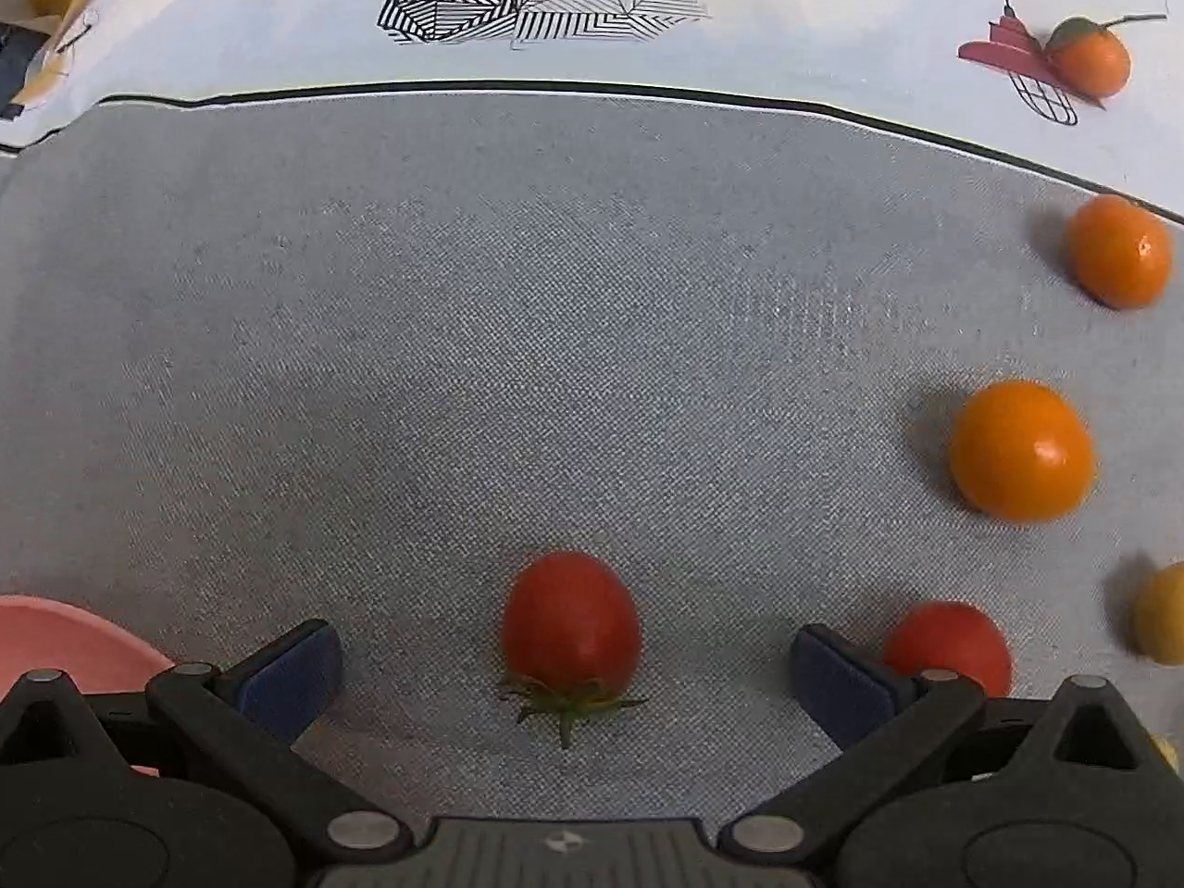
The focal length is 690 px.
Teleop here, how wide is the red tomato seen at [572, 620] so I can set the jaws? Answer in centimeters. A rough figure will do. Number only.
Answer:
3
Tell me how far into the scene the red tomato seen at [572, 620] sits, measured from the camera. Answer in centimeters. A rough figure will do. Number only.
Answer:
14
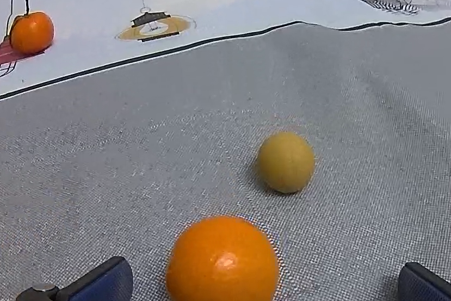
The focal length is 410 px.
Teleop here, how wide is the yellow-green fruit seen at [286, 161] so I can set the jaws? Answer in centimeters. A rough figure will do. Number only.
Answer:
3
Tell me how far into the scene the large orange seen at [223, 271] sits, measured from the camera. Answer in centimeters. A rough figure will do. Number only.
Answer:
12
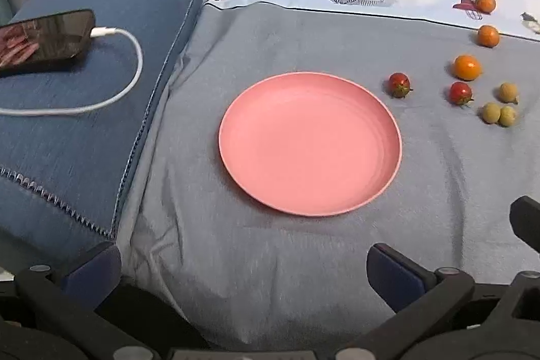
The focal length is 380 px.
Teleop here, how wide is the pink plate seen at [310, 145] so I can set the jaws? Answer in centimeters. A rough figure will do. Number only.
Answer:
20
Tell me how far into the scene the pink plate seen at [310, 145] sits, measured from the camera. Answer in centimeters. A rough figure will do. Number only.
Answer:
42
